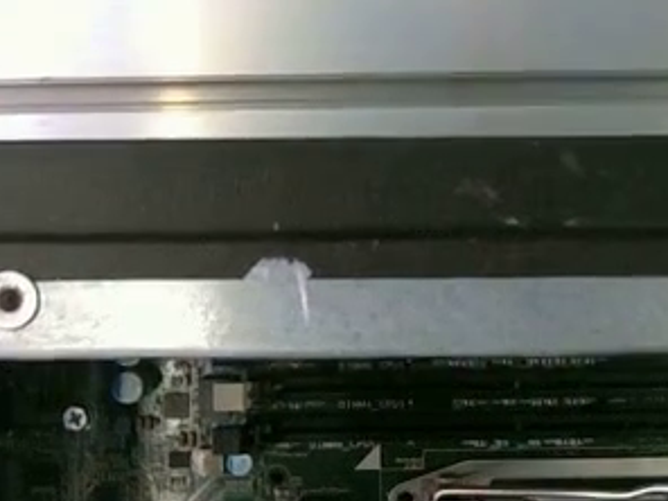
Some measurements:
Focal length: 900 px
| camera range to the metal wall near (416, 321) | 7.6 cm |
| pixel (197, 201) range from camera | 7.6 cm |
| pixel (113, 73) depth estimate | 25.6 cm |
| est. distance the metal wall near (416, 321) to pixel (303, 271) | 1.0 cm |
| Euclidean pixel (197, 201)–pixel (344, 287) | 1.4 cm |
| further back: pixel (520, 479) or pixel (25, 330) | pixel (520, 479) |
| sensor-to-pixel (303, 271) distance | 7.6 cm |
